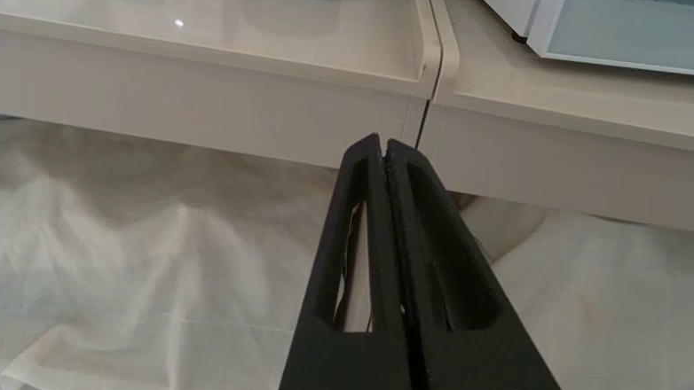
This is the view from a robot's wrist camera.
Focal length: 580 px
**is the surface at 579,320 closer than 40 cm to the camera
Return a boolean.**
False

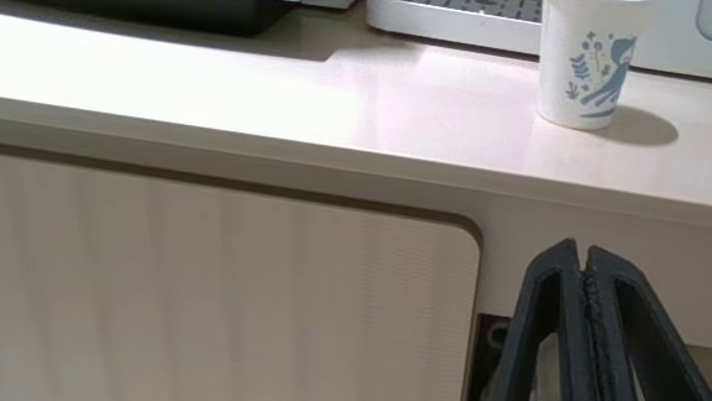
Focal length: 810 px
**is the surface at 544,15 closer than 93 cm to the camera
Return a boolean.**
True

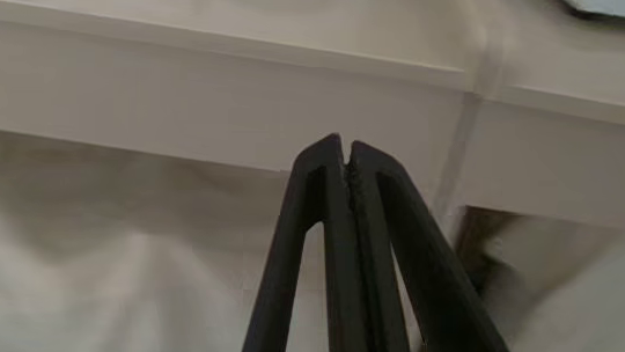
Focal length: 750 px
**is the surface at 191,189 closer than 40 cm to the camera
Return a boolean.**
False

